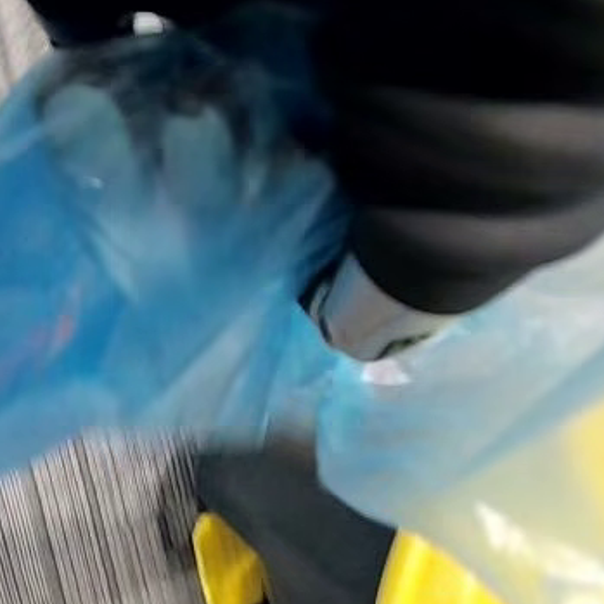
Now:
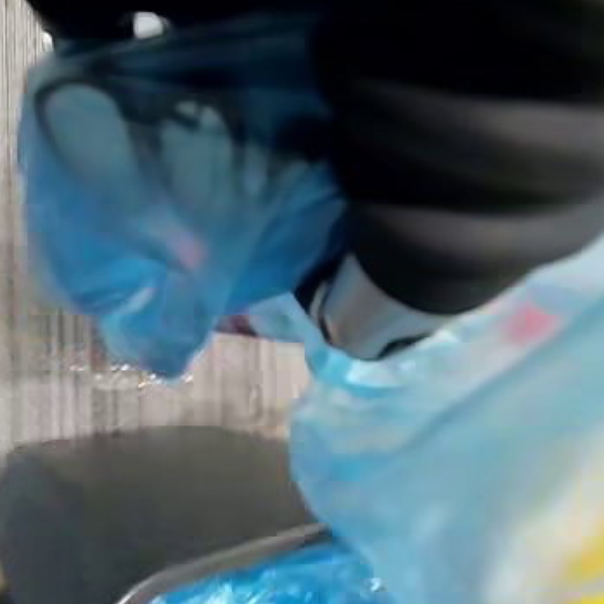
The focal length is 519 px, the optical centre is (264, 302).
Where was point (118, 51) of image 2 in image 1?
on the gripper
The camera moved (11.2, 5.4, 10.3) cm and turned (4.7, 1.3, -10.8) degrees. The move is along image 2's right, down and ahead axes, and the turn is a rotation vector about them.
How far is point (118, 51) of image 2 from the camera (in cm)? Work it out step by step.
Same point in image 1: it moves with the camera, so can't triangulate
Estimated depth: about 7.9 cm
